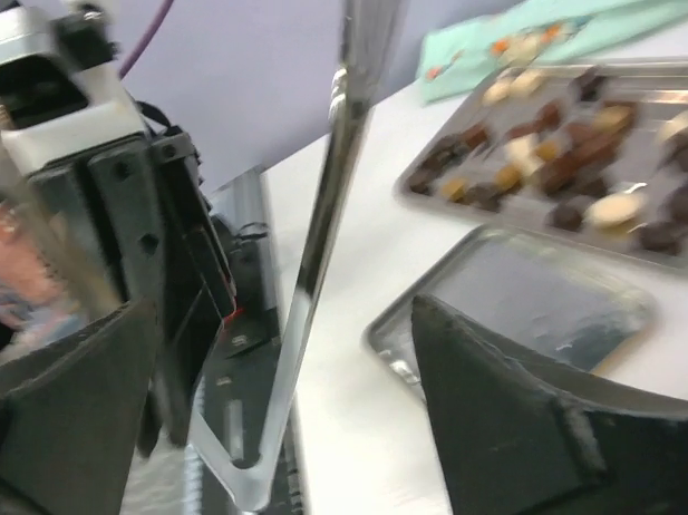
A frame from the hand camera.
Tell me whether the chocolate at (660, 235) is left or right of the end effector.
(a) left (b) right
b
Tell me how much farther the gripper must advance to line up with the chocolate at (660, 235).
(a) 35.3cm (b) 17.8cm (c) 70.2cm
b
